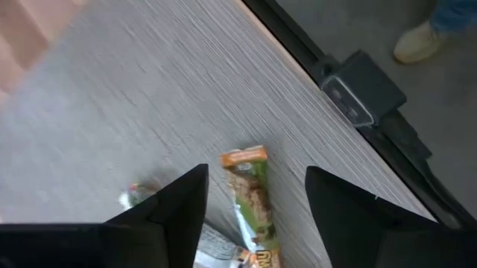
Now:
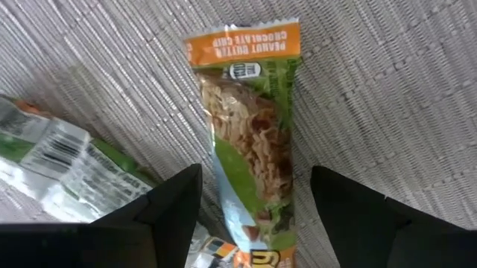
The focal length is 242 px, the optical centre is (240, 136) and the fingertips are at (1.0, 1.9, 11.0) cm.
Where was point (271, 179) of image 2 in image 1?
[261, 212]
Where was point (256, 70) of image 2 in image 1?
[249, 166]
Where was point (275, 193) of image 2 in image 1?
[263, 219]
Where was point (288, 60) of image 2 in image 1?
[262, 160]
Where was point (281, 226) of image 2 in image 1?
[269, 237]
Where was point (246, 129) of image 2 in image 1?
[247, 190]
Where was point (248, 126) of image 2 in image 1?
[248, 189]
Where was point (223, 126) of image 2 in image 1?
[237, 190]
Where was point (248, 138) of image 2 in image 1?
[249, 194]
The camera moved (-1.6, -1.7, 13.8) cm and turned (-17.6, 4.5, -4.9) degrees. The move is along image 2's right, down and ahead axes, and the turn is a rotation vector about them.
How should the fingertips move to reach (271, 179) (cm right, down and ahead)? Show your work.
In image 1: (261, 212)
Lens distortion: small
With the camera's turn undone = (261, 212) rotated by (17.6, -4.5, 4.9) degrees = (238, 136)
Parallax in y = 136 − 179 = -43 px
Pixels from centre = 136 − 136 = 0 px
Depth = (focal length × move down − pixels from centre × move ahead) ÷ parallax = (242 × (-1.7) − 0 × 13.8) ÷ (-43) = (-411.4 − 0) ÷ (-43) = -411.4 ÷ (-43) = 9.6 cm
Right of the camera = (x − centre x) × depth ÷ focal length = (271 − 240) × 9.6 ÷ 242 = 1.2 cm
Down from the camera = (y − centre y) × depth ÷ focal length = (179 − 136) × 9.6 ÷ 242 = 1.7 cm
Offset = (right, down, depth) − fingertips = (1.2, 1.7, 9.6) − (1.0, 1.9, 11.0) = (0.2, -0.2, -1.4) cm
Between the fingers? yes
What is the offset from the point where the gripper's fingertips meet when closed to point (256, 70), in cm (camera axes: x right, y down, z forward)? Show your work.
In image 1: (249, 166)
Lens distortion: small
With the camera's turn undone = (249, 166) rotated by (17.6, -4.5, 4.9) degrees = (230, 91)
Parallax in x = 230 − 256 = -26 px
Pixels from centre = 230 − 240 = -10 px
Depth = (focal length × move right − pixels from centre × move ahead) ÷ parallax = (242 × (-1.6) − (-10) × 13.8) ÷ (-26) = (-387.2 − (-138)) ÷ (-26) = -249.2 ÷ (-26) = 9.6 cm
Right of the camera = (x − centre x) × depth ÷ focal length = (256 − 240) × 9.6 ÷ 242 = 0.6 cm
Down from the camera = (y − centre y) × depth ÷ focal length = (70 − 136) × 9.6 ÷ 242 = -2.6 cm
Offset = (right, down, depth) − fingertips = (0.6, -2.6, 9.6) − (1.0, 1.9, 11.0) = (-0.4, -4.5, -1.4) cm
Between the fingers? no
